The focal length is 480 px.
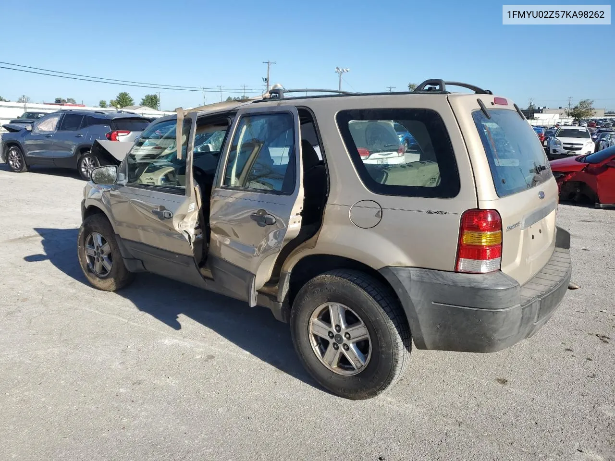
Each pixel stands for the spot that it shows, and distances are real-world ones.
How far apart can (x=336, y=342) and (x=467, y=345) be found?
0.80 meters

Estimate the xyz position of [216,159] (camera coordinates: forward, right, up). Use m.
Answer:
(4.68, -0.88, 0.69)

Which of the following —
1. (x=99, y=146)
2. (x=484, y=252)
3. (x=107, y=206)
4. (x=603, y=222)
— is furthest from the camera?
(x=603, y=222)

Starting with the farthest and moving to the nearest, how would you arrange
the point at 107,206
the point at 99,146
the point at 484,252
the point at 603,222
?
the point at 603,222 → the point at 99,146 → the point at 107,206 → the point at 484,252

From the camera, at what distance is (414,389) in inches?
127

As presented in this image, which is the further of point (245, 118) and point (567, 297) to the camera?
point (567, 297)

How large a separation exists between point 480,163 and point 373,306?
1.01m

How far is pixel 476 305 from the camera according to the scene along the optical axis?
103 inches

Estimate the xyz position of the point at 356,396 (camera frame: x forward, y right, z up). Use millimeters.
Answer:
(3062, 308, -1049)

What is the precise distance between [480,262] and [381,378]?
918mm

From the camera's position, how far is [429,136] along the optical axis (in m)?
2.77

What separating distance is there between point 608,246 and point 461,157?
538cm

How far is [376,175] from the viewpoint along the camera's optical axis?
9.59 ft

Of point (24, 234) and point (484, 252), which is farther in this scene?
point (24, 234)

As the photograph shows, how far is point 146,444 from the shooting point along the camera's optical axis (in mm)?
2682

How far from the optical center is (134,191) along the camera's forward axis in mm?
4332

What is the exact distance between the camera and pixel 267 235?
3297mm

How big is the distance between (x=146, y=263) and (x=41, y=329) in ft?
3.28

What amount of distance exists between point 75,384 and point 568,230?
24.2 feet

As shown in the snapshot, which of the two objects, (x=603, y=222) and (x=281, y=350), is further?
(x=603, y=222)

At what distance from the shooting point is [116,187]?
4.51 metres

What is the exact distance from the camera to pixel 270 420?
2902 mm

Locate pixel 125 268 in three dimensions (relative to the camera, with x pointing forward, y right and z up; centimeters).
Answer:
(479, -180, -37)
